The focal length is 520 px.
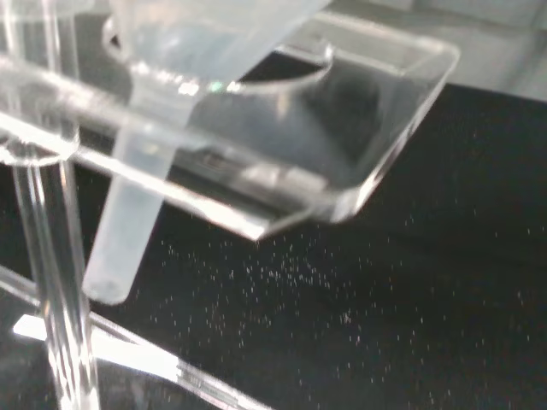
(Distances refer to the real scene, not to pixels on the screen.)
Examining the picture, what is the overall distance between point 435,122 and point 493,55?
0.504 meters

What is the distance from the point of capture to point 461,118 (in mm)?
580

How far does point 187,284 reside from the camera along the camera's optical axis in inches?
12.42

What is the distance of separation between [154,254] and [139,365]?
86 millimetres

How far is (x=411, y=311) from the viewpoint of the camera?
32.5 centimetres

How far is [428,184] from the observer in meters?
0.453

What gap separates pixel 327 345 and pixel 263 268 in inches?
2.74

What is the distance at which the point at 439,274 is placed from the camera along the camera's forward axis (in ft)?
1.170

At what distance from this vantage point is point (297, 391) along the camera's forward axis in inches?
10.34

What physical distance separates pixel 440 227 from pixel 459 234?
0.56 inches

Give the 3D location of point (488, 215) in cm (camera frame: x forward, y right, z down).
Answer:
(42.6, 17.2, 0.8)

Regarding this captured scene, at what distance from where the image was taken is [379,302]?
0.326m

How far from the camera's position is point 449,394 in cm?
27.8

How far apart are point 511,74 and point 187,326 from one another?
907 mm

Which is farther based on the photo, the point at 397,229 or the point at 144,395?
the point at 397,229

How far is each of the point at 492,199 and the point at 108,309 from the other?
32.5 cm

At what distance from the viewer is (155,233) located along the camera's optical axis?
1.154 feet

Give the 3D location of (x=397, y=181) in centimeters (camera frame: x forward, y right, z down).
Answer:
(45.2, 10.6, -2.1)

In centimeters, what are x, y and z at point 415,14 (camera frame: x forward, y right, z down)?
(95.5, 25.4, -34.7)

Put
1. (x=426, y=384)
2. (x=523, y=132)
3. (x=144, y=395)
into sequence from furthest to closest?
(x=523, y=132)
(x=426, y=384)
(x=144, y=395)

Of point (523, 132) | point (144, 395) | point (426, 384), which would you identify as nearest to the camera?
point (144, 395)

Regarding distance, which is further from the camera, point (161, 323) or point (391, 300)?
point (391, 300)

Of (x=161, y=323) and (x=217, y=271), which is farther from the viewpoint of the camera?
(x=217, y=271)
